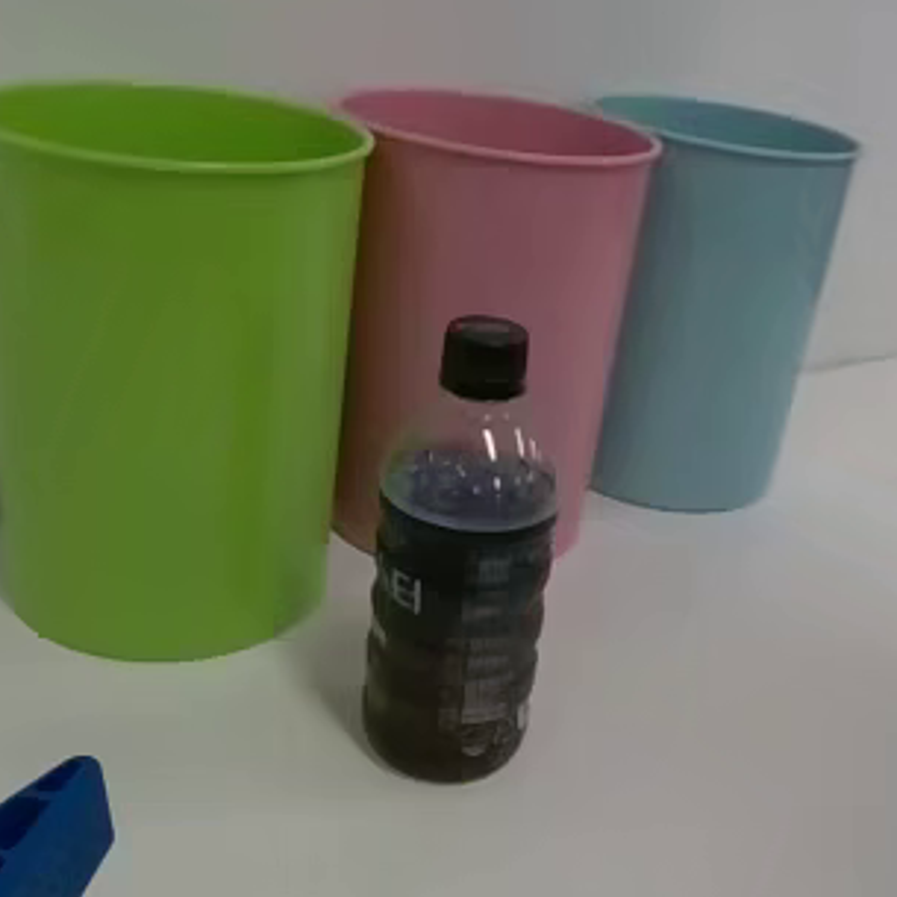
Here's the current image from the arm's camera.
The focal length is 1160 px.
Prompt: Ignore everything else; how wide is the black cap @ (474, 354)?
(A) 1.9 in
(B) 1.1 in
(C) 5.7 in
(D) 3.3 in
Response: (B) 1.1 in

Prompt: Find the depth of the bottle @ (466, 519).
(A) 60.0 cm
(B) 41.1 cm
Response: (B) 41.1 cm

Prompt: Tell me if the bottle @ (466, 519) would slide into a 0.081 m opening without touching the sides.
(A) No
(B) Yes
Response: (B) Yes

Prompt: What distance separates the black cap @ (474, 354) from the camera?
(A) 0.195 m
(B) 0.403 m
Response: (B) 0.403 m

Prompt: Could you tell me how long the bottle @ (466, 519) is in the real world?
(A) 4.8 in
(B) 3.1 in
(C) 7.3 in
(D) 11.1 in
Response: (C) 7.3 in

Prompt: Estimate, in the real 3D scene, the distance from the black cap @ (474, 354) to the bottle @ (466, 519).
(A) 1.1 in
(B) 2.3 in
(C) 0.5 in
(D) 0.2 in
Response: (B) 2.3 in

